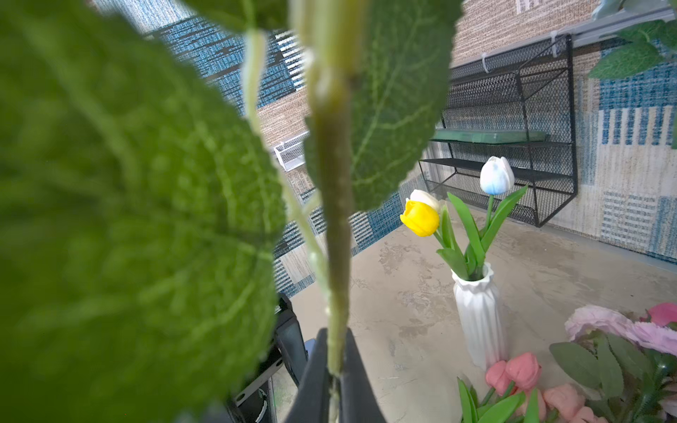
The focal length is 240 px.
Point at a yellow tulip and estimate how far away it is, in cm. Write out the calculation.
Pixel: (419, 218)
Edges: (404, 210), (437, 227)
Apparent size = √((437 − 404)² + (227 − 210)²) = 37 px
Real size ≈ 4.1 cm
Depth = focal length × real size ÷ apparent size = 240 × 4.1 ÷ 37 = 26.6 cm
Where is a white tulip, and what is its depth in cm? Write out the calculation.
Pixel: (497, 178)
Edges: (496, 194), (498, 158)
Apparent size = √((498 − 496)² + (194 − 158)²) = 36 px
Real size ≈ 4.2 cm
Depth = focal length × real size ÷ apparent size = 240 × 4.2 ÷ 36 = 28.0 cm
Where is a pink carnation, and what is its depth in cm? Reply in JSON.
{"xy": [591, 318], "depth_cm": 34.7}
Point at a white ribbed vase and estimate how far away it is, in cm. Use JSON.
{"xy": [478, 298], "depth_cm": 33.0}
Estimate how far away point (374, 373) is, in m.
0.46
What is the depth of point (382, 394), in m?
0.43
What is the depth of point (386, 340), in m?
0.51
